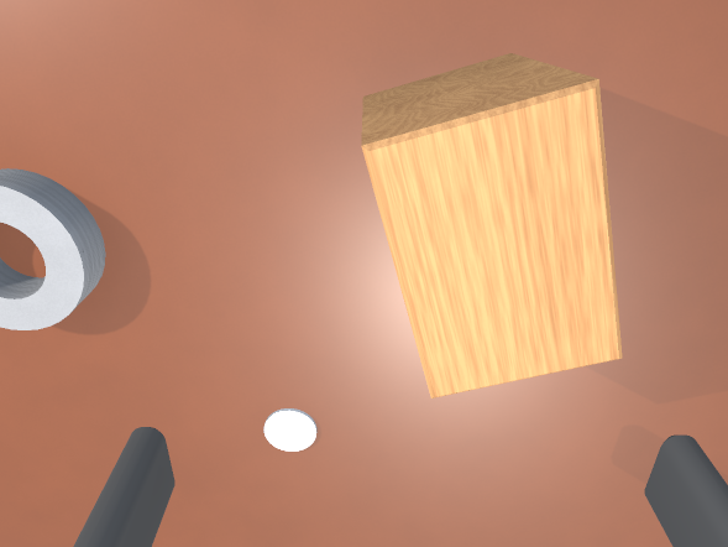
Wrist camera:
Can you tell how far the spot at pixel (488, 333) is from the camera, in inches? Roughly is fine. 6 inches
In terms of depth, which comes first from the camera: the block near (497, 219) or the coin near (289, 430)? The block
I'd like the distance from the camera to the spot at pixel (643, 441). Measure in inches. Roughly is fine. 10 inches
